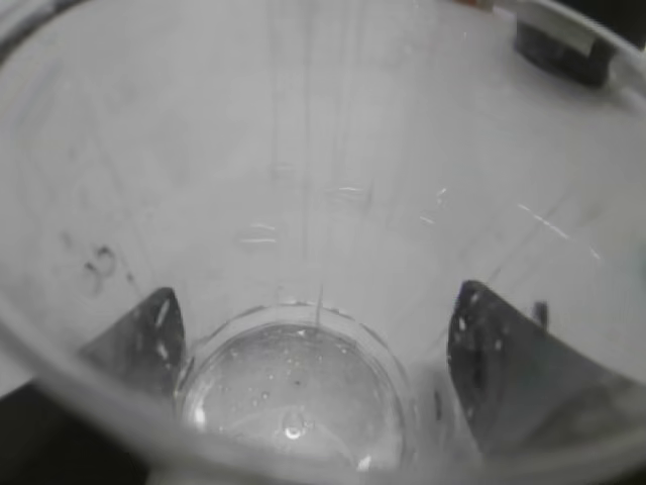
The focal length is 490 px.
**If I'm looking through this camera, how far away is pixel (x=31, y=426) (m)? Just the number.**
0.066

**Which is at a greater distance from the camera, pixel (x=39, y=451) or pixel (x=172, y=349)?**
pixel (x=172, y=349)

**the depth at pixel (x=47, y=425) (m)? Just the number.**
0.066

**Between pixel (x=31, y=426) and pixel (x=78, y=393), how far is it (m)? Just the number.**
0.011

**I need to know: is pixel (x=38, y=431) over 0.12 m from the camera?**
no

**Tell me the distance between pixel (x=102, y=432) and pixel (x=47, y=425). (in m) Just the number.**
0.014

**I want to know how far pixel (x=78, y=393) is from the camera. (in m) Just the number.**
0.077

